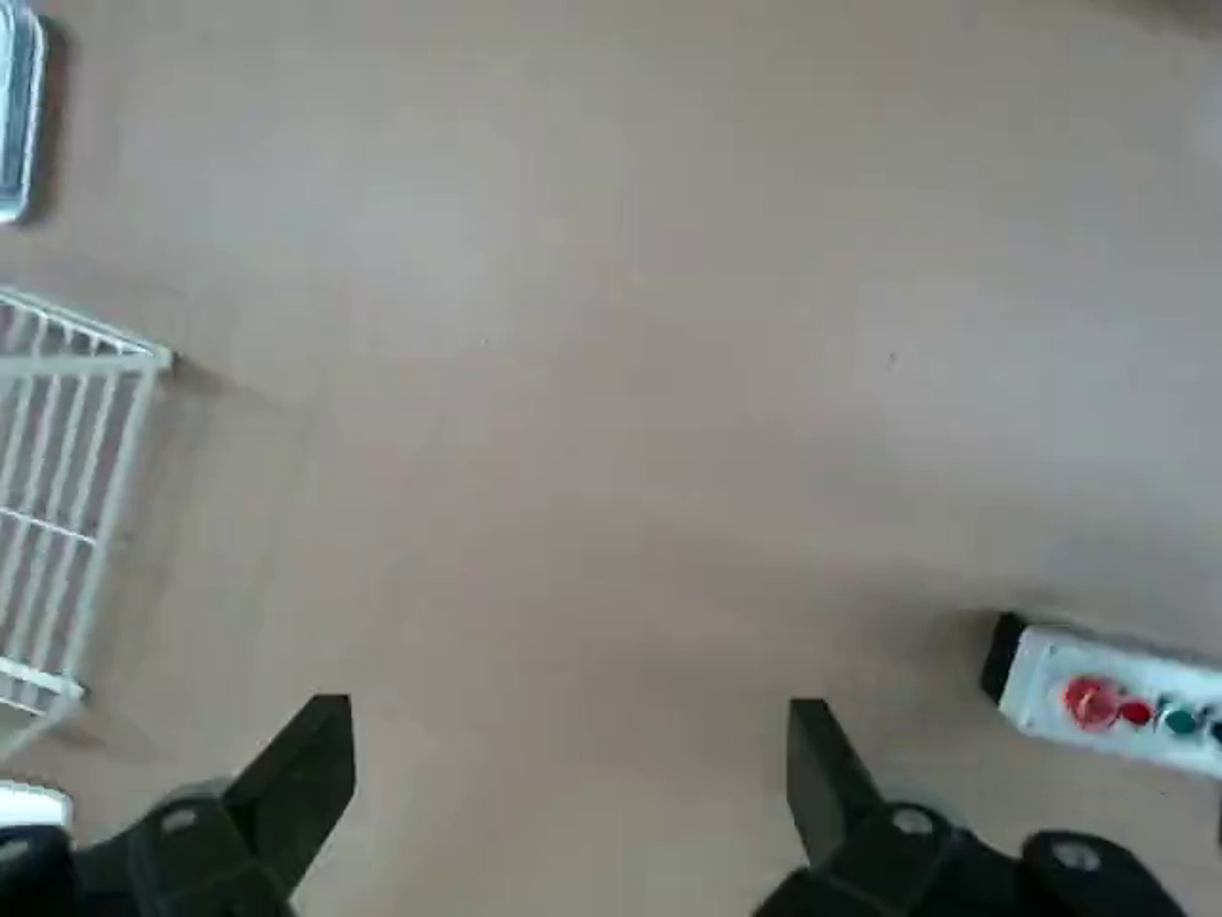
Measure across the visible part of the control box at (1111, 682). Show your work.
Physical span ≈ 8.1 cm
Edges: (1095, 749), (1121, 643)
Span in pixels = √((1121 - 1095)² + (749 - 643)²) = 109 px
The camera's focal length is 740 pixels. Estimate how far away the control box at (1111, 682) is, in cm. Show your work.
Distance = focal length · physical span / span in pixels = 740 · 8.1 / 109 = 55.0 cm
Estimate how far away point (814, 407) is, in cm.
56.8
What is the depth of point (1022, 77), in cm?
52.5
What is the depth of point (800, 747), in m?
0.128
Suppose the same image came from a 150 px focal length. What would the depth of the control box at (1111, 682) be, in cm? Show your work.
Distance = focal length · physical span / span in pixels = 150 · 8.1 / 109 = 11.1 cm
